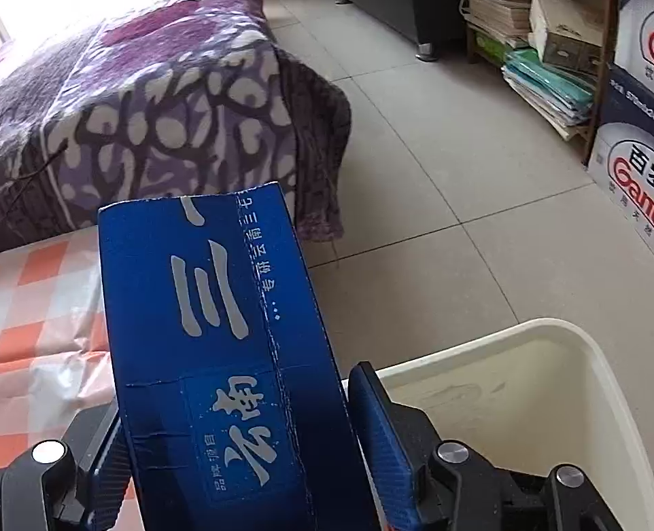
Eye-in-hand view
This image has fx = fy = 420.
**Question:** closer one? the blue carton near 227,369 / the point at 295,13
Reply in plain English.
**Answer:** Of the blue carton near 227,369 and the point at 295,13, nearest the camera position is the blue carton near 227,369.

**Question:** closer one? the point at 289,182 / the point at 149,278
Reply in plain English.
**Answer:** Of the point at 289,182 and the point at 149,278, nearest the camera position is the point at 149,278.

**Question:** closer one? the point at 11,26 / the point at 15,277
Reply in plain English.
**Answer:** Of the point at 11,26 and the point at 15,277, nearest the camera position is the point at 15,277.

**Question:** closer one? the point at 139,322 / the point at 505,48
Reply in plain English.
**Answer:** Of the point at 139,322 and the point at 505,48, nearest the camera position is the point at 139,322.

